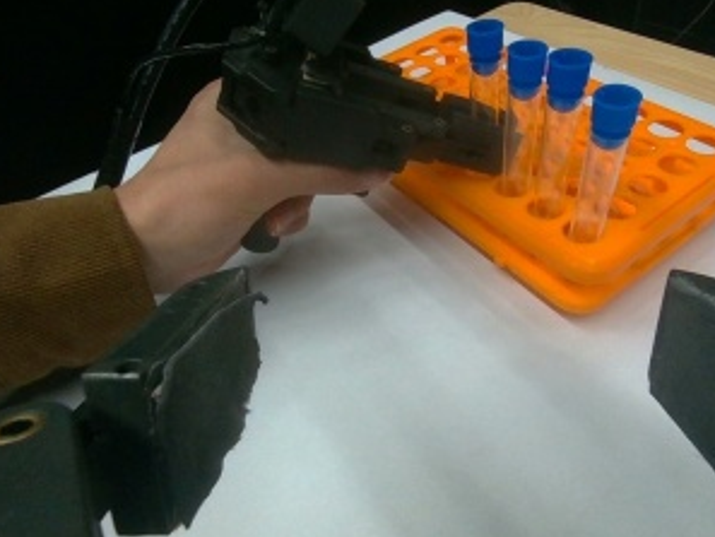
How far is the white tabletop @ <470, 381> from where the picture was taken? Reply in plain English. Answer: From the viewpoint of this photo, the white tabletop @ <470, 381> is 0.24 m away.
Please tell me whether the surface at <545, 140> or the surface at <646, 133> is farther from the camera. Reply in plain English. Answer: Looking at the surface at <545, 140> and the surface at <646, 133>, the one further back is the surface at <646, 133>.
What is the depth value of the surface at <58, 198>? Reply in plain English. Answer: The distance between the lens and the surface at <58, 198> is 0.24 m.
How far do you reckon the surface at <545, 140> is from the white tabletop @ <470, 381>? Reply in plain English. Answer: The segment joining the surface at <545, 140> and the white tabletop @ <470, 381> has a length of 0.11 m.
